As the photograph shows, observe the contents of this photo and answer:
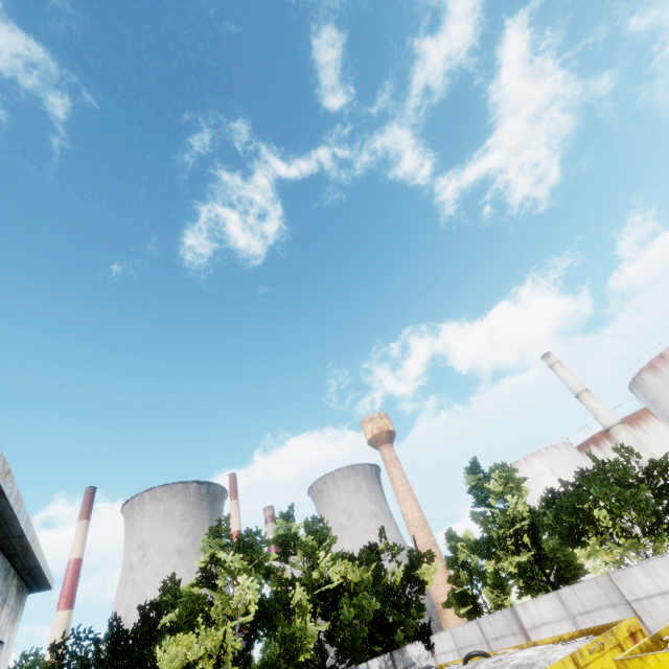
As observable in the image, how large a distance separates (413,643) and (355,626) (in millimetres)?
7814

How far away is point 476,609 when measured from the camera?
23.0m

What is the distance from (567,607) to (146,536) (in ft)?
276

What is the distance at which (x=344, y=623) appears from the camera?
17016 mm

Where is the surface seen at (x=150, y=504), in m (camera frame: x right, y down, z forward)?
(-42.47, 39.10, 77.00)

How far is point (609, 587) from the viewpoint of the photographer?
13.5 m

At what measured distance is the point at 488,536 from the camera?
1978 cm

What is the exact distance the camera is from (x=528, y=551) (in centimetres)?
1809

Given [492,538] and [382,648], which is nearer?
[492,538]

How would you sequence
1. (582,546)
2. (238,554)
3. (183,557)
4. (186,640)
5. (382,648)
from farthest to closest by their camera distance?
(183,557) → (382,648) → (582,546) → (238,554) → (186,640)

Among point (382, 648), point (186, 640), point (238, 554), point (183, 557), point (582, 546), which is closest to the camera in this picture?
point (186, 640)

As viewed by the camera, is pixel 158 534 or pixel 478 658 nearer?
pixel 478 658

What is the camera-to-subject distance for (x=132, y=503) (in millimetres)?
78438

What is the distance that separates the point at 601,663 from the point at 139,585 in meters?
84.1

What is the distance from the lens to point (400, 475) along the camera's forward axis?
7181 cm

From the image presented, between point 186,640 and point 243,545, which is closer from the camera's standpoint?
point 186,640

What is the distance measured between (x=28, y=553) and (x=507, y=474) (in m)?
24.6

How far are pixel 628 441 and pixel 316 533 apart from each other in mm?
37246

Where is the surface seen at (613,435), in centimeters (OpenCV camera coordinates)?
(3167, 1147, 3803)

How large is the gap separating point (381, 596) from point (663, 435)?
7604 cm

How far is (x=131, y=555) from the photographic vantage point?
7194cm

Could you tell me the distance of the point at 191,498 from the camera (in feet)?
261

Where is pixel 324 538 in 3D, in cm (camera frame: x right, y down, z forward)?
(-56, 1145, 1873)
